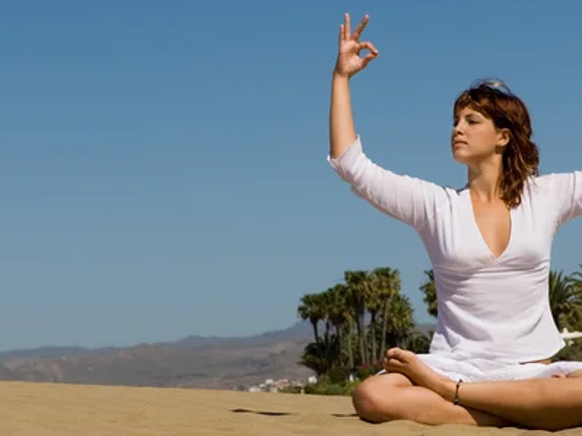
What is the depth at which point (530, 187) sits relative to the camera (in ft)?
18.0

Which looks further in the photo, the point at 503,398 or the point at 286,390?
the point at 286,390

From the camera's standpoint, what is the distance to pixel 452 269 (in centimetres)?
528

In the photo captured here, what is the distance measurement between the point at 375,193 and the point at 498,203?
623 millimetres

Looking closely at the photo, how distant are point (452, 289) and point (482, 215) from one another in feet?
1.32

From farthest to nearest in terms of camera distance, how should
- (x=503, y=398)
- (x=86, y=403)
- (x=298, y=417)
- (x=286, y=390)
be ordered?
(x=286, y=390) > (x=86, y=403) > (x=298, y=417) > (x=503, y=398)

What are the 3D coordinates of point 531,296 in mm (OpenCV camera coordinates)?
(1164, 381, 5273)

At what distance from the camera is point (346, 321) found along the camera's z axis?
64959 millimetres

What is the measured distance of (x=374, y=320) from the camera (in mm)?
65351

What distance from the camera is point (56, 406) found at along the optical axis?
782cm

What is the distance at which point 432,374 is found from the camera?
5189 millimetres

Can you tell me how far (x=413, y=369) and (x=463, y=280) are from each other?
1.62 ft

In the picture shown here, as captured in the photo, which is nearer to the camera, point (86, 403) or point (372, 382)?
point (372, 382)

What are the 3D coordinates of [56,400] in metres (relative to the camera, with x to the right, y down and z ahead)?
(-1.86, 1.45, 8.77)

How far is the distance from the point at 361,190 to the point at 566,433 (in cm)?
151

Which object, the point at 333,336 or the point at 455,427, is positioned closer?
the point at 455,427

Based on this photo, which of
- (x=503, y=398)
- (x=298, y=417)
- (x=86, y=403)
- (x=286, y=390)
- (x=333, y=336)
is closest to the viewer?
(x=503, y=398)

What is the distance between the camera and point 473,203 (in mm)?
5492

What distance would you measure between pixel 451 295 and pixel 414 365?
0.41 m

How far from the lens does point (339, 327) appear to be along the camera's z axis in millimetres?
65476

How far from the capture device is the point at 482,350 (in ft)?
17.3

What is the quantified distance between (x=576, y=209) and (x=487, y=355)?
88cm

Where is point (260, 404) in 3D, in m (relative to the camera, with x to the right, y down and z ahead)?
(-0.25, 1.55, 9.15)
